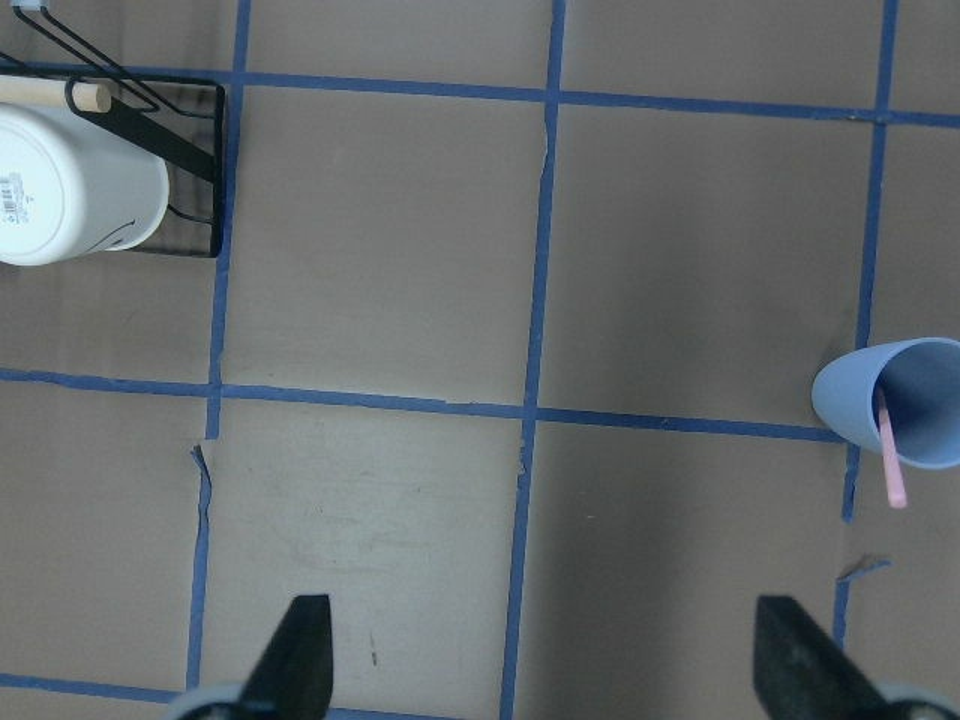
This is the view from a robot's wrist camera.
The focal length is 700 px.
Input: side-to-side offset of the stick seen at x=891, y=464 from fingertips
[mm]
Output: 228 right
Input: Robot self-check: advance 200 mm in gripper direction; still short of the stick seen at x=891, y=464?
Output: Yes.
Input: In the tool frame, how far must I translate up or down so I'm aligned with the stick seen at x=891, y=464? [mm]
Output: 31 down
